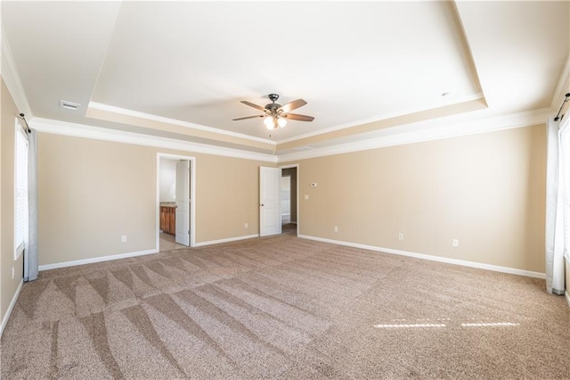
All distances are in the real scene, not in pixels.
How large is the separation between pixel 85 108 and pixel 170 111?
3.88 ft

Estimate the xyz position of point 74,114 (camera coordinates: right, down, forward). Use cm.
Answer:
(-327, -117, 380)

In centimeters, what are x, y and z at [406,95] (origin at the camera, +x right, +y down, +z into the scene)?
(180, -141, 363)

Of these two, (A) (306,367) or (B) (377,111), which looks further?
(B) (377,111)

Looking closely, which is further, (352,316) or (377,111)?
(377,111)

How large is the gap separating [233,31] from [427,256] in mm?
4883

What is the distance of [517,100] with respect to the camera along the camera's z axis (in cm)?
329

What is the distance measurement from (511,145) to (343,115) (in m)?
2.70

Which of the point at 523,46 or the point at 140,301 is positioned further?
the point at 140,301

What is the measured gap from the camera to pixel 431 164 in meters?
4.67

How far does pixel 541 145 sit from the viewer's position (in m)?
3.68

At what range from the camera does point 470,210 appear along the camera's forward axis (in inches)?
167

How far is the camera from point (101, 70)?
2865 mm

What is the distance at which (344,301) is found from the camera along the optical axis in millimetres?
2930

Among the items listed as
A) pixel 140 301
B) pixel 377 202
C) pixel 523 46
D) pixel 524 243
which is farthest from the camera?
pixel 377 202

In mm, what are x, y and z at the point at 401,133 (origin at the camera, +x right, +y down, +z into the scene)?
(2324, -1131, 4902)

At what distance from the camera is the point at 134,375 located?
5.63 feet

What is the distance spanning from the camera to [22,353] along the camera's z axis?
194 cm

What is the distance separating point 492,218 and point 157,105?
5.85m

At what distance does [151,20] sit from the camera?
2082mm

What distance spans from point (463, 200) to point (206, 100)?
467 cm

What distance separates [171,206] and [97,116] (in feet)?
11.8

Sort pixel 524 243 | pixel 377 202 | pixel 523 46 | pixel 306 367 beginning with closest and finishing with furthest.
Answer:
pixel 306 367
pixel 523 46
pixel 524 243
pixel 377 202
